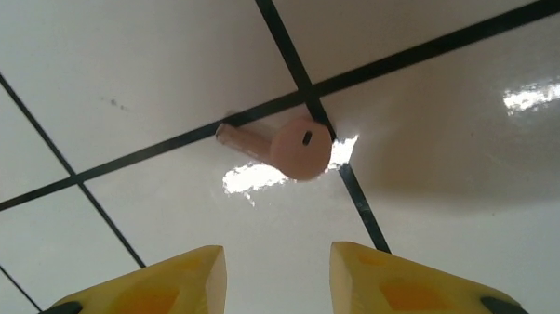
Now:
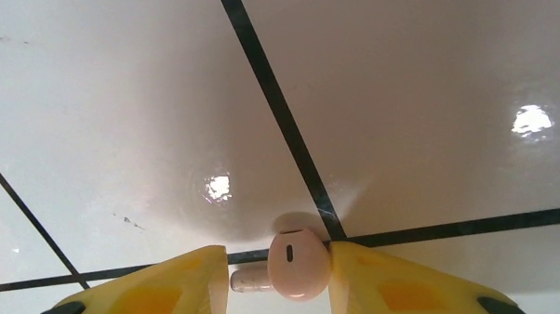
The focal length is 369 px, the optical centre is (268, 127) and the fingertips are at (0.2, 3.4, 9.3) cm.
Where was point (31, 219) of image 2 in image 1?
[31, 121]
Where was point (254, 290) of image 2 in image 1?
[241, 150]
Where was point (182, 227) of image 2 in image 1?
[168, 107]
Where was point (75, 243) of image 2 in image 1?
[71, 140]
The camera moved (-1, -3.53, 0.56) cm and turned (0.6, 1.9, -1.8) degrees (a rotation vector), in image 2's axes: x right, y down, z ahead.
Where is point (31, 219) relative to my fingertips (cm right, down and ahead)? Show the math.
Match in image 1: (31, 121)
Lens distortion: small
Without the rotation = (31, 121) rotated by (-0.6, -1.9, 1.8) degrees = (14, 117)
Shift in y = 117 − 219 = -102 px
Pixels from centre = 117 − 127 = -10 px
Depth = (focal length × move down − pixels from centre × move ahead) / shift = (369 × (-3.53) − (-10) × 0.56) / (-102) = (-1302.57 − (-5.6)) / (-102) = -1296.97 / (-102) = 12.7 cm
Right of the camera = (x − centre x) × depth / focal length = (31 − 268) × 12.7 / 369 = -8.2 cm
Down from the camera = (y − centre y) × depth / focal length = (219 − 127) × 12.7 / 369 = 3.2 cm
From the fingertips = (right, down, depth) − fingertips = (-8.2, 3.2, 12.7) − (0.2, 3.4, 9.3) = (-8.4, -0.2, 3.4) cm
Between the fingers? no
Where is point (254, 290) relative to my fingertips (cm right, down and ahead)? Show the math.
Match in image 1: (241, 150)
Lens distortion: small
Without the rotation = (241, 150) rotated by (-0.6, -1.9, 1.8) degrees = (228, 153)
Shift in y = 153 − 290 = -137 px
Pixels from centre = 153 − 127 = 26 px
Depth = (focal length × move down − pixels from centre × move ahead) / shift = (369 × (-3.53) − 26 × 0.56) / (-137) = (-1302.57 − 14.56) / (-137) = -1317.13 / (-137) = 9.6 cm
Right of the camera = (x − centre x) × depth / focal length = (254 − 268) × 9.6 / 369 = -0.4 cm
Down from the camera = (y − centre y) × depth / focal length = (290 − 127) × 9.6 / 369 = 4.2 cm
From the fingertips = (right, down, depth) − fingertips = (-0.4, 4.2, 9.6) − (0.2, 3.4, 9.3) = (-0.6, 0.8, 0.3) cm
Between the fingers? yes
